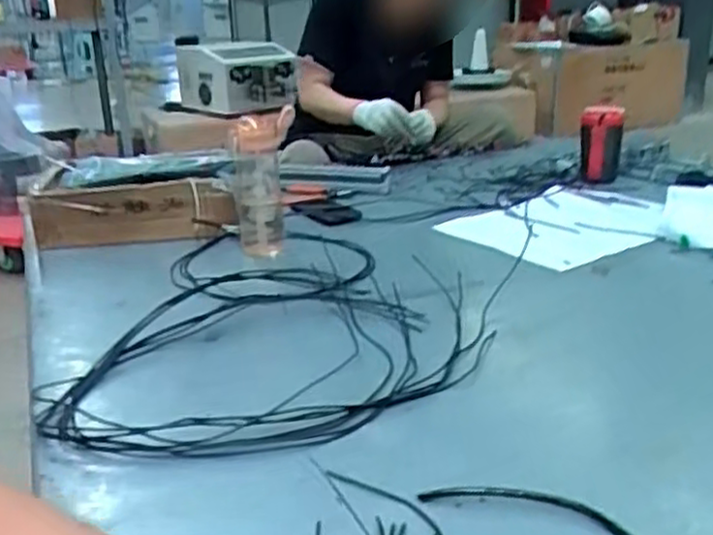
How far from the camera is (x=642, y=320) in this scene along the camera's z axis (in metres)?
0.931

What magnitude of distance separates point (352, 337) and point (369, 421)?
6.61 inches

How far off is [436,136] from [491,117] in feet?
0.784

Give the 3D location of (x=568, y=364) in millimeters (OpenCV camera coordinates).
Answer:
(234, 108, 827)

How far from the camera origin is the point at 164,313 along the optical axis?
931 millimetres

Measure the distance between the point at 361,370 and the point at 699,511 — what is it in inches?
13.65

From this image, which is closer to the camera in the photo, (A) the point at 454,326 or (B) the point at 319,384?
(B) the point at 319,384

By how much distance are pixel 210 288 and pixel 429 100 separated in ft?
5.343

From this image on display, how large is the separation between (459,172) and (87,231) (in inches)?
38.41

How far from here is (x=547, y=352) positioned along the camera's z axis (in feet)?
2.823

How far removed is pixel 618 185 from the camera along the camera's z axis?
174.0cm

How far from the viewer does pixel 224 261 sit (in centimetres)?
127.4

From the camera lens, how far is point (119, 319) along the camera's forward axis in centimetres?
98.8

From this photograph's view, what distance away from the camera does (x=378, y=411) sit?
75.3 cm

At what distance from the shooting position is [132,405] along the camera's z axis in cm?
80.4

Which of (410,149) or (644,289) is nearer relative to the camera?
(644,289)

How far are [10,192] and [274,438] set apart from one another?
2002 millimetres

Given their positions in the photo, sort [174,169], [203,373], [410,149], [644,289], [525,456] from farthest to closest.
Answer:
[410,149] → [174,169] → [644,289] → [203,373] → [525,456]

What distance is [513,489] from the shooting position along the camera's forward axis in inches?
24.06

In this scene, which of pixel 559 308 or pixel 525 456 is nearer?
pixel 525 456

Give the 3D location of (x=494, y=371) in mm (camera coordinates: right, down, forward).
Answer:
(155, 117, 841)

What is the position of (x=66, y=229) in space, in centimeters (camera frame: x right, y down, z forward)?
(-48.7, -6.4, 125.6)

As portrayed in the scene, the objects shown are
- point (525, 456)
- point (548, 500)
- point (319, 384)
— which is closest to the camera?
point (548, 500)
